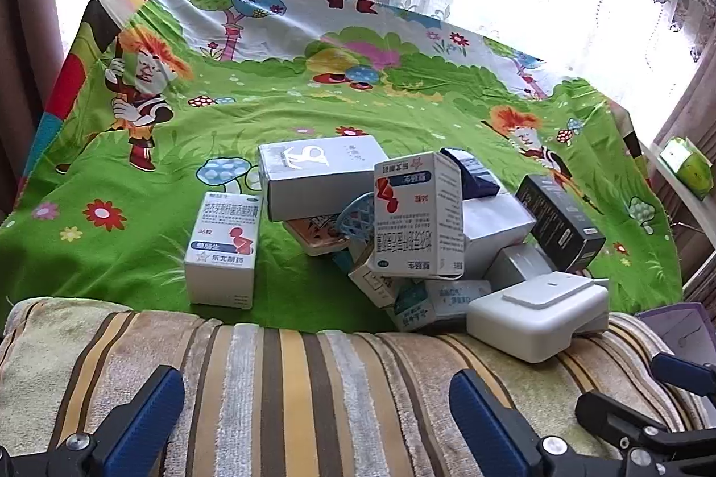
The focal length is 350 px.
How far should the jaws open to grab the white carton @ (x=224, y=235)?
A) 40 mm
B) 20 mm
A)
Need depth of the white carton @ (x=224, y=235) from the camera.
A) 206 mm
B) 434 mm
A)
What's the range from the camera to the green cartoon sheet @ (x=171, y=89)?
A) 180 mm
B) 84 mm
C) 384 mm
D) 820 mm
C)
